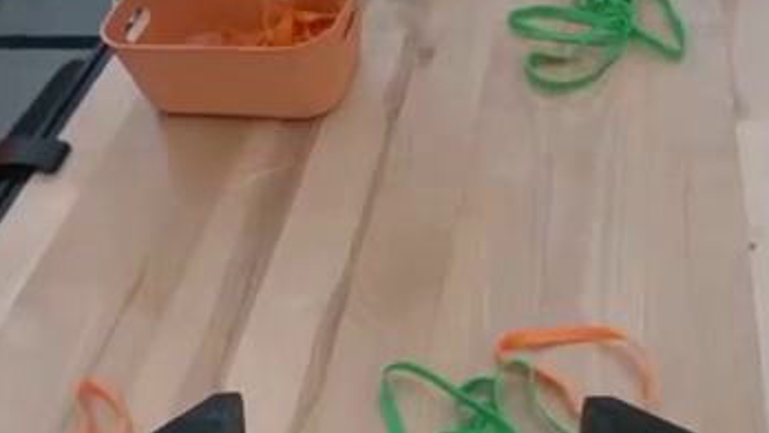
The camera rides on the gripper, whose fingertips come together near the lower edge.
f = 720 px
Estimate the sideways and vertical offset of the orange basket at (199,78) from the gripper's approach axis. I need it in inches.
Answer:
3.9 inches left, 1.3 inches up.
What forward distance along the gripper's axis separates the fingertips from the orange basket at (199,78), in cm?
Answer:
Approximately 35.5 centimetres.
